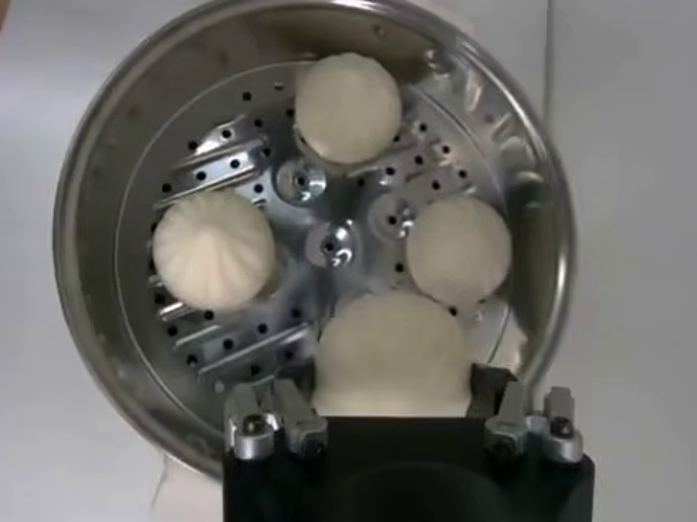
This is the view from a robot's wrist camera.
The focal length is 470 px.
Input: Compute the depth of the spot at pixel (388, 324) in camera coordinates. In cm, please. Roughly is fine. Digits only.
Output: 23
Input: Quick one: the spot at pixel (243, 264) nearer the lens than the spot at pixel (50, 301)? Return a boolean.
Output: true
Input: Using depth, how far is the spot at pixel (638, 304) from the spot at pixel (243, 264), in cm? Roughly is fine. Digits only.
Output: 46
